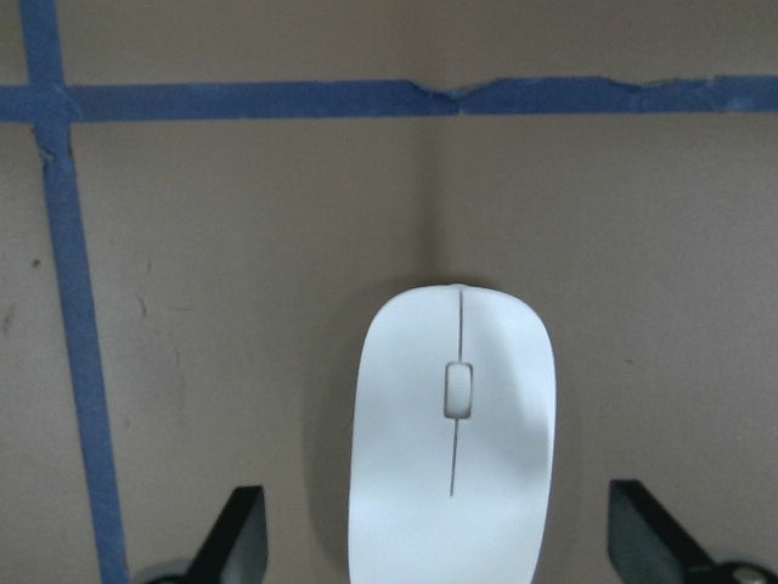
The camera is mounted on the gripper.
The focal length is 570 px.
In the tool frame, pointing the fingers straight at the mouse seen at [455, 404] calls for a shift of 0.007 m to the right and 0.023 m up.
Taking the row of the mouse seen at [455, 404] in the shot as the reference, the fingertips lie below it.
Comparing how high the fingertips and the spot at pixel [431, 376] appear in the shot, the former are lower.
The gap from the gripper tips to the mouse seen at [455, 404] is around 0.026 m.
